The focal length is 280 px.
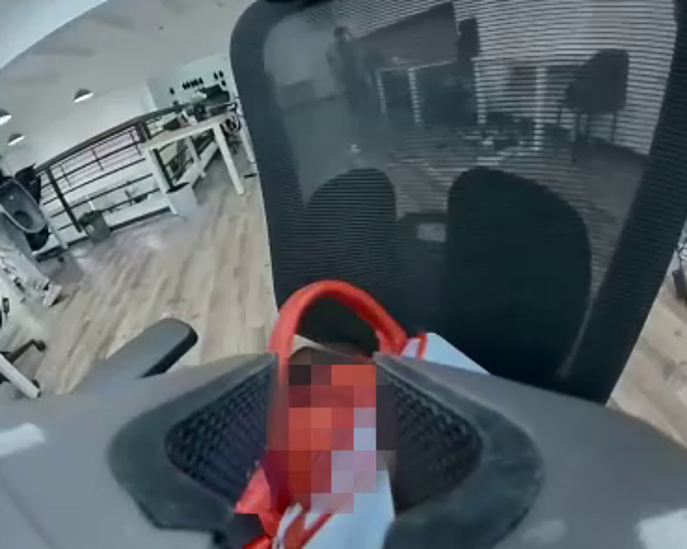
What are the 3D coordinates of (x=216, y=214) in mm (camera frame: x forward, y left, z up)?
(2247, 1096, 489)

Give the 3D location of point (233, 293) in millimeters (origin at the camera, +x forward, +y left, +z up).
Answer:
(1443, 577, -111)

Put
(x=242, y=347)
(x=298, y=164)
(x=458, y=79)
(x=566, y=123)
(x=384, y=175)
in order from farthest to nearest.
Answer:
(x=242, y=347), (x=298, y=164), (x=384, y=175), (x=458, y=79), (x=566, y=123)

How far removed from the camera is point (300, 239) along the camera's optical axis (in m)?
0.350

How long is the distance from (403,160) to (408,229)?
68mm

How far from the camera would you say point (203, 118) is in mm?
2097

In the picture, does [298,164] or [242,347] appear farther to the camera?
[242,347]

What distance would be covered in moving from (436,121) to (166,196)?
271.4cm

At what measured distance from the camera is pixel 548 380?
25.6 cm

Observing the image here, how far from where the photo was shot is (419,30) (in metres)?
0.182

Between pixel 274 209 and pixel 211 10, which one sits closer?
pixel 274 209

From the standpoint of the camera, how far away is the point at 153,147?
6.366ft

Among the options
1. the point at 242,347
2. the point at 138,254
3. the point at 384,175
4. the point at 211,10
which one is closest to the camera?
the point at 384,175

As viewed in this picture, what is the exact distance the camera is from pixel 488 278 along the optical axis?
0.825 ft

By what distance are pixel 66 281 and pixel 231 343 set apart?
2.109 meters

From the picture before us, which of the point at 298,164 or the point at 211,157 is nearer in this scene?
the point at 298,164

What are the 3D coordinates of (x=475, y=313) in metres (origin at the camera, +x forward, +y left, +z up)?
(0.272, -0.130, -0.042)

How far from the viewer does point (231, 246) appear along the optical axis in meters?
1.805

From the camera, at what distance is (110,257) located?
206.6cm

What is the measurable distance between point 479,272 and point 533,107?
150 millimetres

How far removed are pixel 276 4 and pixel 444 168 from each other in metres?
0.268

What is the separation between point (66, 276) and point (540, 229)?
3.282 metres

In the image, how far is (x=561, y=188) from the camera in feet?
0.614
